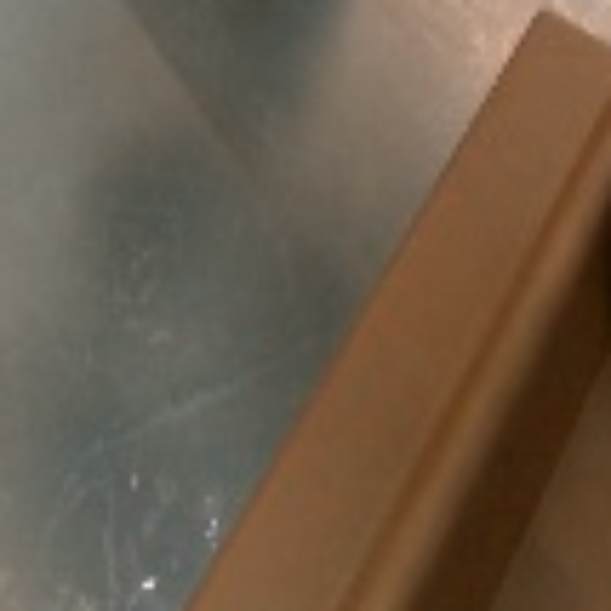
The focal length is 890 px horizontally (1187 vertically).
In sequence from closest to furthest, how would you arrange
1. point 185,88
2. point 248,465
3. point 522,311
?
point 522,311 < point 248,465 < point 185,88

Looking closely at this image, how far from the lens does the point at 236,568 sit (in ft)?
0.405

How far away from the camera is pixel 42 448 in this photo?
0.175 metres

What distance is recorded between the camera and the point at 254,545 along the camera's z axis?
124 mm

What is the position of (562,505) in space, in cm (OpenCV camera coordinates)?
(3.6, 2.1, 12.1)

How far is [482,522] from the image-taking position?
0.362 feet

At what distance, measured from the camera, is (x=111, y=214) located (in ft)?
0.638

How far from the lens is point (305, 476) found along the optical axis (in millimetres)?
127

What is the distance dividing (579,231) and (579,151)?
2.4 centimetres

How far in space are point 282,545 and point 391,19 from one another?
0.112 metres

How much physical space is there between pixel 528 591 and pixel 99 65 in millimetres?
140

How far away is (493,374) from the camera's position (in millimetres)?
110

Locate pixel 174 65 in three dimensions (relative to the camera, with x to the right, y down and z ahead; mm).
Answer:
(-30, -42, 208)

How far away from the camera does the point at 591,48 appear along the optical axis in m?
0.147

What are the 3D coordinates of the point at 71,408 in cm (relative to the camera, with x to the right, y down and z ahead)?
(-4.4, 1.5, 17.8)

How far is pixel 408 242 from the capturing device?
0.454ft

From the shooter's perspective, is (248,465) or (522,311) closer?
(522,311)

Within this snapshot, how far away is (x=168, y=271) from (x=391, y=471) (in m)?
0.077

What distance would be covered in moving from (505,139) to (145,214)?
83 mm

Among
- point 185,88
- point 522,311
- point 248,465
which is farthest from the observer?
point 185,88

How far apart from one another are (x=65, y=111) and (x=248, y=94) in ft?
0.137

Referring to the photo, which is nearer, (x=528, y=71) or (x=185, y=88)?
(x=528, y=71)

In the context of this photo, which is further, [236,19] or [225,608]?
[236,19]
